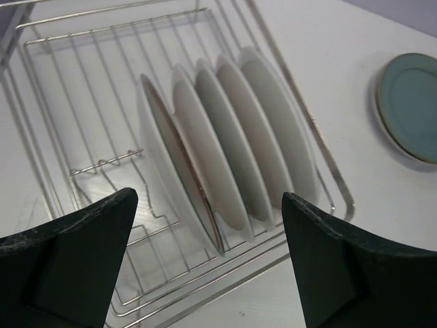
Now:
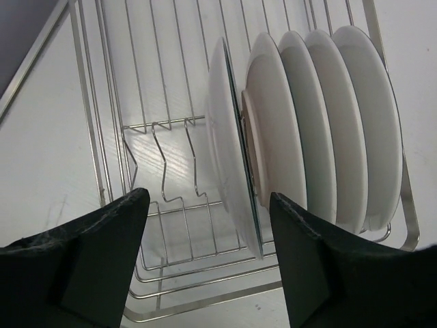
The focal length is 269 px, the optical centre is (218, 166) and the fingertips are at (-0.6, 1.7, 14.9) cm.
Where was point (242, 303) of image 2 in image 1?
[225, 312]
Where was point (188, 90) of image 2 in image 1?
[129, 127]
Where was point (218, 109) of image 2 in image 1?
[148, 135]
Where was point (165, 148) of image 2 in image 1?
[118, 184]
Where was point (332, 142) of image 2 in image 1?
[250, 146]
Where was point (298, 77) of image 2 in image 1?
[212, 95]
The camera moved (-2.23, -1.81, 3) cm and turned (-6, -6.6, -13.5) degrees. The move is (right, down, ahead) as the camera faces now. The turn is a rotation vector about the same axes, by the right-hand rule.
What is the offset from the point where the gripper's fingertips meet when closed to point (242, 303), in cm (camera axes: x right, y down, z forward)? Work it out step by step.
In image 1: (225, 312)
Lens distortion: small
With the camera's turn undone = (225, 312) rotated by (6, 6.6, 13.5) degrees = (225, 279)
Disparity in y = 279 - 303 = -24 px
Pixels from centre = 279 - 166 = 113 px
Depth = (focal length * move down - pixels from centre * move ahead) / disparity = (269 * (-1.81) - 113 * 3) / (-24) = (-486.89 - 339) / (-24) = -825.89 / (-24) = 34.4 cm
Right of the camera ~ 3.1 cm
Down from the camera ~ 17.7 cm
Offset = (right, down, depth) - fingertips = (3.1, 17.7, 34.4) - (-0.6, 1.7, 14.9) = (3.7, 16.0, 19.5) cm
Between the fingers? no
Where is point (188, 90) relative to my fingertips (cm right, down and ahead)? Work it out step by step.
In image 1: (129, 127)
Lens distortion: small
With the camera's turn undone = (129, 127) rotated by (6, 6.6, 13.5) degrees = (175, 83)
Disparity in x = 175 - 188 = -13 px
Pixels from centre = 175 - 218 = -43 px
Depth = (focal length * move right - pixels from centre * move ahead) / disparity = (269 * (-2.23) - (-43) * 3) / (-13) = (-599.87 - (-129)) / (-13) = -470.87 / (-13) = 36.2 cm
Right of the camera = (x - centre x) * depth / focal length = (188 - 218) * 36.2 / 269 = -4.0 cm
Down from the camera = (y - centre y) * depth / focal length = (90 - 166) * 36.2 / 269 = -10.2 cm
Offset = (right, down, depth) - fingertips = (-4.0, -10.2, 36.2) - (-0.6, 1.7, 14.9) = (-3.4, -11.9, 21.3) cm
Between the fingers? no
